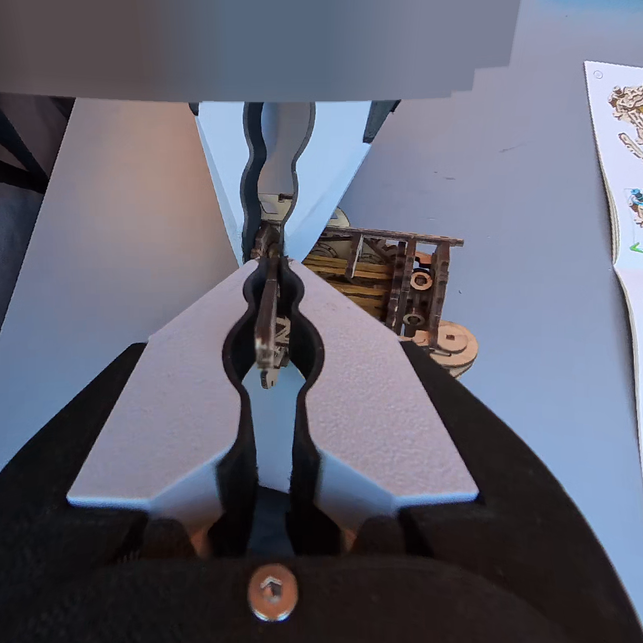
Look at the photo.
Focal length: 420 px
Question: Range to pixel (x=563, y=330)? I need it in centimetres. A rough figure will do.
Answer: Approximately 26 cm.

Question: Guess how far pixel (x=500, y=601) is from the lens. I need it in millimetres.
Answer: Approximately 54 mm.

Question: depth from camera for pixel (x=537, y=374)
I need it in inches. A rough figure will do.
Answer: Approximately 10 in.

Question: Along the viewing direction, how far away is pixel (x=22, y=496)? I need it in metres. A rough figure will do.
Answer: Approximately 0.06 m.

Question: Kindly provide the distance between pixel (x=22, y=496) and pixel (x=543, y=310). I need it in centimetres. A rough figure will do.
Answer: Approximately 27 cm.

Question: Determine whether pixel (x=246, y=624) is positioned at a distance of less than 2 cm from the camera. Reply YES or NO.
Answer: NO.

